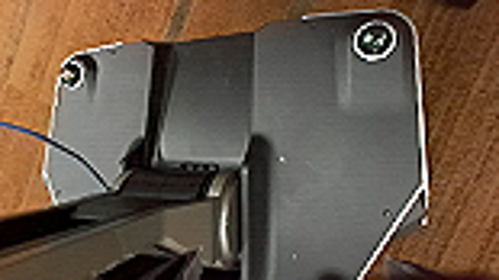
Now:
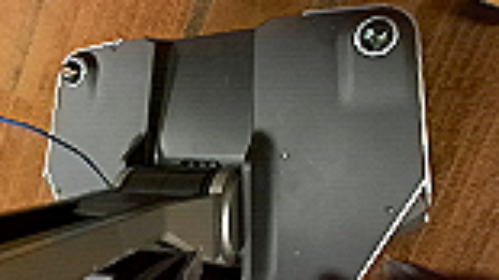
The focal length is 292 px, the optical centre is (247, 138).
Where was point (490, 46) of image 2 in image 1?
[463, 30]
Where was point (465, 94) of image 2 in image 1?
[439, 76]
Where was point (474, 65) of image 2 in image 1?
[448, 49]
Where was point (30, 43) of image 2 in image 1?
[22, 33]
